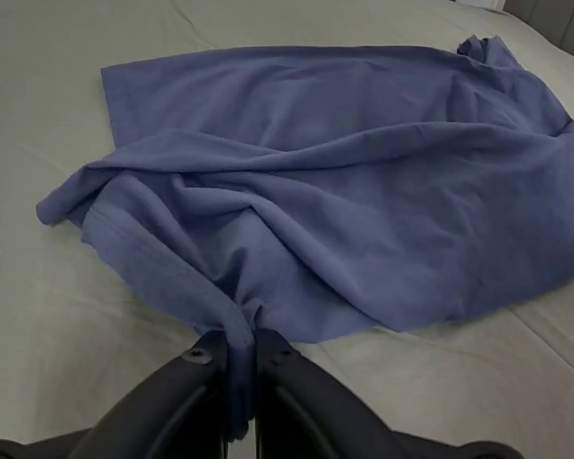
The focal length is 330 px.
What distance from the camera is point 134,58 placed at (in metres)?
0.27

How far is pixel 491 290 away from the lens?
19.6 centimetres

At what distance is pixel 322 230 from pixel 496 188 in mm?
154

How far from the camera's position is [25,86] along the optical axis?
22.3cm

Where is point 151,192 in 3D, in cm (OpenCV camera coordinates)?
(-7.2, -1.9, 16.7)

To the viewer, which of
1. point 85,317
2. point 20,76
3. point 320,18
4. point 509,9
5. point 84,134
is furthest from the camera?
point 509,9

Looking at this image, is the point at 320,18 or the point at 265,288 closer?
the point at 265,288

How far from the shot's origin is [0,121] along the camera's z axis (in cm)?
19.2

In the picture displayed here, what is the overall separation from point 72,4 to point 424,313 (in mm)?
602

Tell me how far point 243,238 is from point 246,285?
1.08 inches

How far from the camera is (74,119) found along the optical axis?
208 millimetres

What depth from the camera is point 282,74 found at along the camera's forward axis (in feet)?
0.90

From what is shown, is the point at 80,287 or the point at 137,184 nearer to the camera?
the point at 80,287

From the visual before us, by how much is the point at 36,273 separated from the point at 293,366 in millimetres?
139

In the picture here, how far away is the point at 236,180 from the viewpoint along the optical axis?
0.19m

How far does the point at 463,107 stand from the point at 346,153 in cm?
16.5

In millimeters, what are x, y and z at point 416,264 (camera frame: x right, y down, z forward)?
(79, 22, 196)

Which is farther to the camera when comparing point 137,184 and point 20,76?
point 20,76

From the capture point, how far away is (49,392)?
111 millimetres

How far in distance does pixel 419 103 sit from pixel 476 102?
0.261 feet

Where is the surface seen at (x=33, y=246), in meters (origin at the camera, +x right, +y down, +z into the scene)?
(-0.135, 0.013, 0.145)

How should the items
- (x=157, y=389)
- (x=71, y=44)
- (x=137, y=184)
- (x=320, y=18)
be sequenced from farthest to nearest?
(x=320, y=18) > (x=71, y=44) > (x=137, y=184) > (x=157, y=389)

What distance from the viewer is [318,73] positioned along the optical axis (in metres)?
0.29
